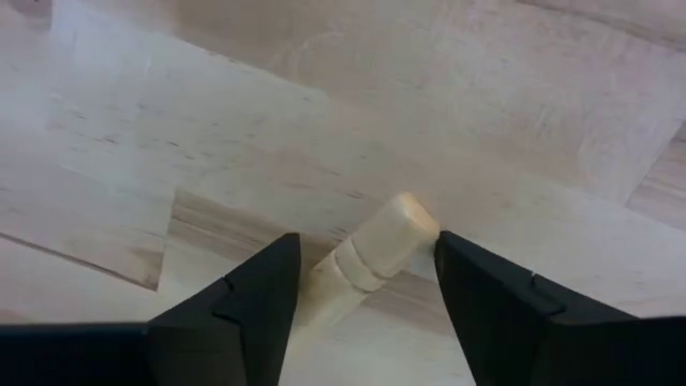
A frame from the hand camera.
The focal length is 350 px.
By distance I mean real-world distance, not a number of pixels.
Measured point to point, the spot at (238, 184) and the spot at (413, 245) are 5.6 centimetres apart.
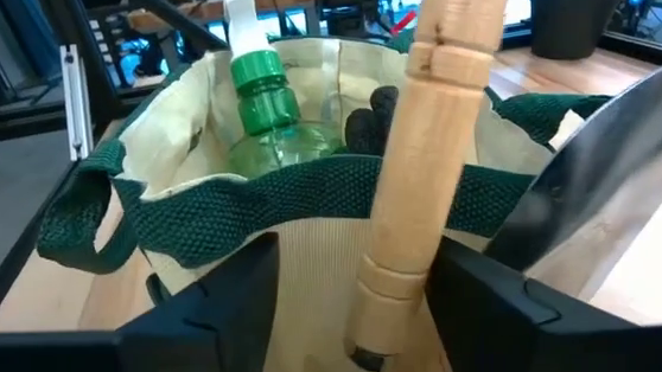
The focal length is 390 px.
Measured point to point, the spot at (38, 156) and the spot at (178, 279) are 302.0 centimetres apart.
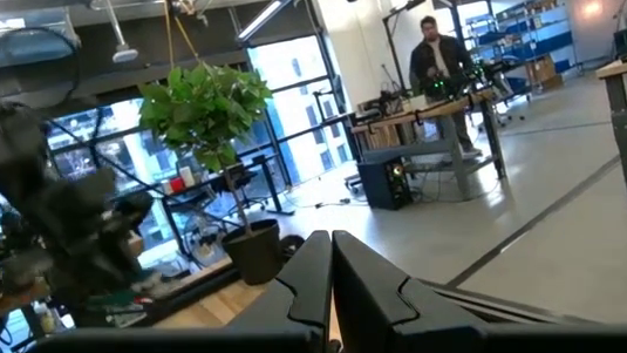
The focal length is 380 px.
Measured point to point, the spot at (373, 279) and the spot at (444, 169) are 375.4 centimetres apart.
